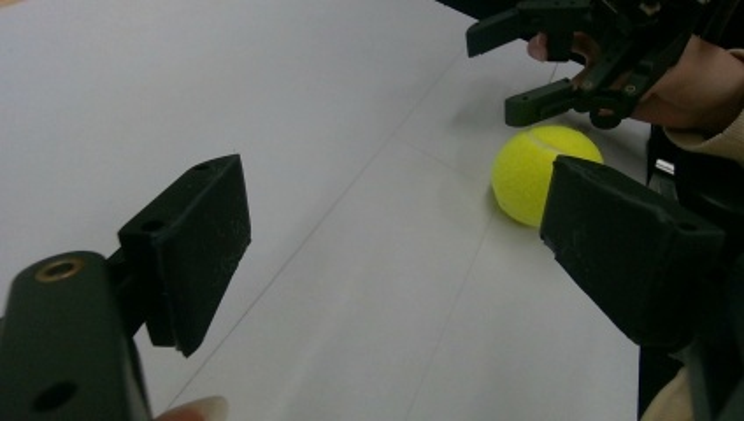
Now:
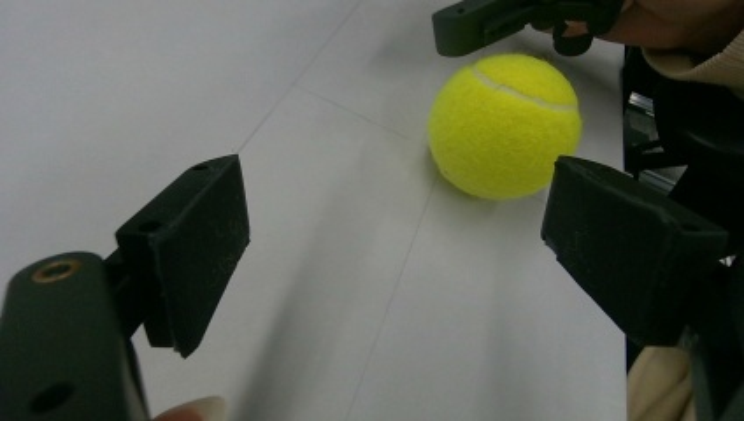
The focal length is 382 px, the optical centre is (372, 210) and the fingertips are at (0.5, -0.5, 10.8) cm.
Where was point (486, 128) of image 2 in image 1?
[536, 173]
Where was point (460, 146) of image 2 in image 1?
[516, 185]
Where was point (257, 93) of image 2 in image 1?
[364, 143]
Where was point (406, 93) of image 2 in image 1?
[474, 148]
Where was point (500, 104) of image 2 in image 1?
[547, 157]
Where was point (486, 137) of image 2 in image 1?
[536, 179]
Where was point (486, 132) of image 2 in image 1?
[536, 176]
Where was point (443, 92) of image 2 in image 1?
[505, 147]
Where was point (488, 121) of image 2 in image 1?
[538, 169]
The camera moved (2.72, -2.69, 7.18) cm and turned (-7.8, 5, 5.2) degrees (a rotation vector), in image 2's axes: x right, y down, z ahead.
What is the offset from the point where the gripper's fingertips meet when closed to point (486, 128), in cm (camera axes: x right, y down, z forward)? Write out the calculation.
Match in image 1: (536, 173)
Lens distortion: small
Without the rotation = (536, 173) rotated by (7.8, -5, -5.2) degrees = (495, 108)
Shift in y = 108 - 128 = -20 px
Pixels from centre = 108 - 210 = -102 px
Depth = (focal length * move down - pixels from centre * move ahead) / shift = (382 * (-2.69) - (-102) * 7.18) / (-20) = (-1027.58 - (-732.36)) / (-20) = -295.22 / (-20) = 14.8 cm
Right of the camera = (x - centre x) * depth / focal length = (486 - 372) * 14.8 / 382 = 4.4 cm
Down from the camera = (y - centre y) * depth / focal length = (128 - 210) * 14.8 / 382 = -3.2 cm
Offset = (right, down, depth) - fingertips = (4.4, -3.2, 14.8) - (0.5, -0.5, 10.8) = (3.9, -2.7, 4.0) cm
Is that point where the fingertips would close? no
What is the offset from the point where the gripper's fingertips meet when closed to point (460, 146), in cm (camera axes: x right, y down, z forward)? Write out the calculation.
Match in image 1: (516, 185)
Lens distortion: small
Without the rotation = (516, 185) rotated by (7.8, -5, -5.2) degrees = (476, 122)
Shift in y = 122 - 146 = -24 px
Pixels from centre = 122 - 210 = -88 px
Depth = (focal length * move down - pixels from centre * move ahead) / shift = (382 * (-2.69) - (-88) * 7.18) / (-24) = (-1027.58 - (-631.84)) / (-24) = -395.74 / (-24) = 16.5 cm
Right of the camera = (x - centre x) * depth / focal length = (460 - 372) * 16.5 / 382 = 3.8 cm
Down from the camera = (y - centre y) * depth / focal length = (146 - 210) * 16.5 / 382 = -2.8 cm
Offset = (right, down, depth) - fingertips = (3.8, -2.8, 16.5) - (0.5, -0.5, 10.8) = (3.3, -2.3, 5.7) cm
Is that point where the fingertips would close? no
